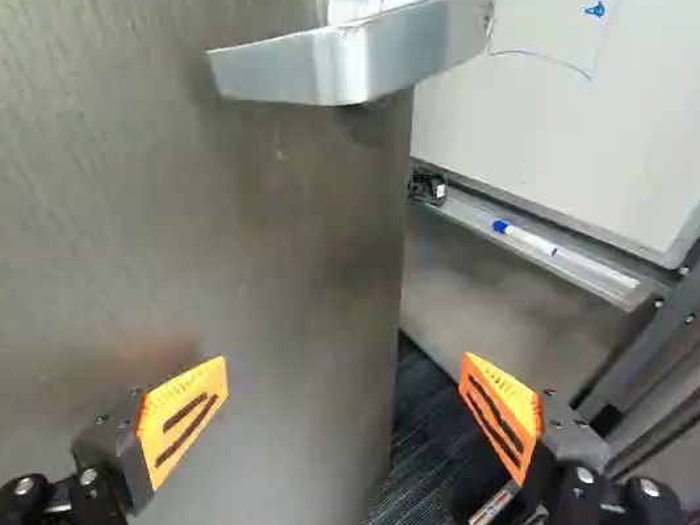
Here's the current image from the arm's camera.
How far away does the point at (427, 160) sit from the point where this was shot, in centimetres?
approximately 75.8 cm

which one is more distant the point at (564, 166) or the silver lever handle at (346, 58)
the point at (564, 166)

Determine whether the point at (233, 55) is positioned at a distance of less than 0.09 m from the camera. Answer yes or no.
no

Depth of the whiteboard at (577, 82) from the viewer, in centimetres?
approximately 46.7 cm

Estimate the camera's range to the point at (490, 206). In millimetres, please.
approximately 650 mm

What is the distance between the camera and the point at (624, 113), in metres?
approximately 0.435 m

